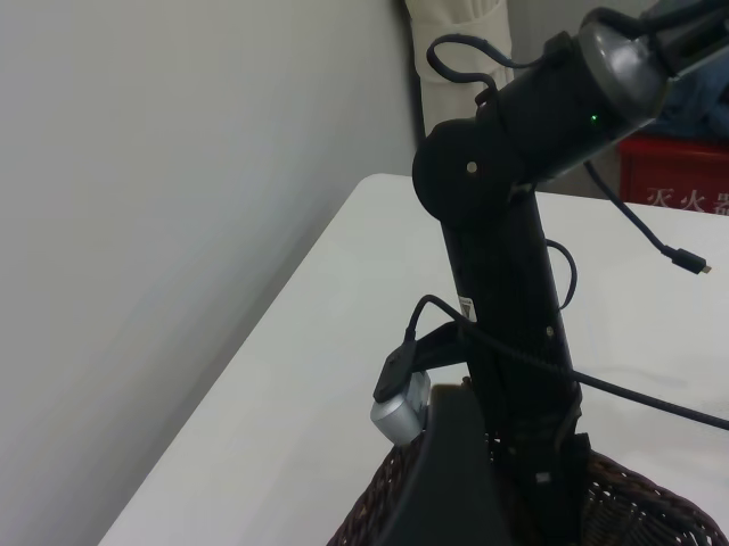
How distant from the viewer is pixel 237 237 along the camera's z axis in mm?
904

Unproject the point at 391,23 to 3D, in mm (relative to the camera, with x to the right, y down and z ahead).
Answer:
(33, -436, 1179)

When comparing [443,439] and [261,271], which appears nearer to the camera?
[443,439]

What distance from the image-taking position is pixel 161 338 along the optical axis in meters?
0.815

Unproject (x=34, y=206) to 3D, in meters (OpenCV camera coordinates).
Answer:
(-0.303, -0.068, 0.634)

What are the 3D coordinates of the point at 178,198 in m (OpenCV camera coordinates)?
(-0.220, -0.095, 0.795)

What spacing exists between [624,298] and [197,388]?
0.523 m

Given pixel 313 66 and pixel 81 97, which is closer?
pixel 81 97

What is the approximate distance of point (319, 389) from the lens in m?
0.745

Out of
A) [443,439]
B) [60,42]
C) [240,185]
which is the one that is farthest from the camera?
[240,185]

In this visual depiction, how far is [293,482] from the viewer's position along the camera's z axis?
682 millimetres

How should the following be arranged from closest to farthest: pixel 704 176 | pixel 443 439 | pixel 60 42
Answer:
pixel 443 439
pixel 60 42
pixel 704 176

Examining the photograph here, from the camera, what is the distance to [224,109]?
83.6 centimetres

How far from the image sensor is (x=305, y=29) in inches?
37.62

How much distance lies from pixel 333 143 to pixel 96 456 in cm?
56.3

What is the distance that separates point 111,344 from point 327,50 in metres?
0.527

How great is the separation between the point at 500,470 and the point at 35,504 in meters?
0.502

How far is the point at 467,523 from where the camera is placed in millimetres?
82

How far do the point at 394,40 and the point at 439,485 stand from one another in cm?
119.8

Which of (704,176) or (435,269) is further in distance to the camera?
(704,176)

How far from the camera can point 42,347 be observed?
675 millimetres

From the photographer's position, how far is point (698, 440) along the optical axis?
0.624m

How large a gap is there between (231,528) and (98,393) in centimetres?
21.3
